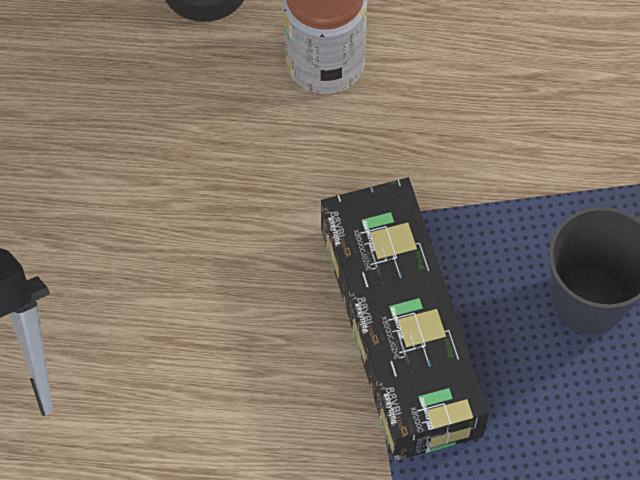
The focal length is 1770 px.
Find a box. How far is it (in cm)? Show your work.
Pixel: (403, 319)
Edges: (364, 189), (444, 447)
Size in pixels = √((444 - 364)² + (447 - 189)²) = 270 px
True size ≈ 22.1 cm
Distance = focal length × true size / size in pixels = 1770 × 22.1 / 270 = 144.9 cm
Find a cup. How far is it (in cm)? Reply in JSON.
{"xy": [595, 269], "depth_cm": 149.1}
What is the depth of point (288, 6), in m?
1.476
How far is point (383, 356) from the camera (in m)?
1.400
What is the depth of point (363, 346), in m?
1.427
